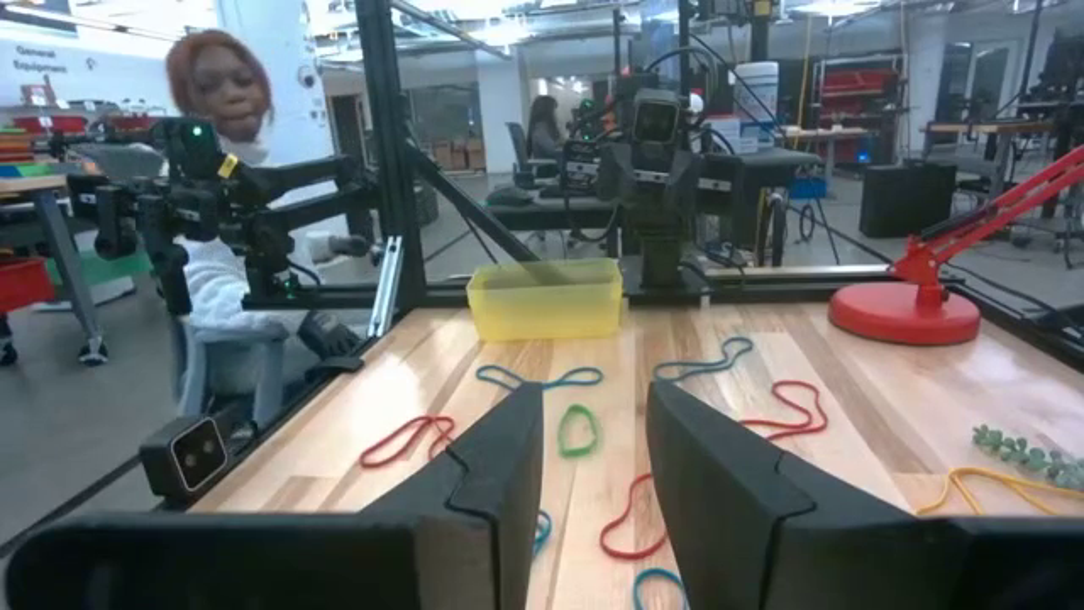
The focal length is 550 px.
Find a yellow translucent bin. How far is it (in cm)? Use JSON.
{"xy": [551, 299], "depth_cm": 64.5}
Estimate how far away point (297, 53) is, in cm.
277.1
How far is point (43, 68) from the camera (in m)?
3.664
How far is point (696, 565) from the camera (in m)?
0.082
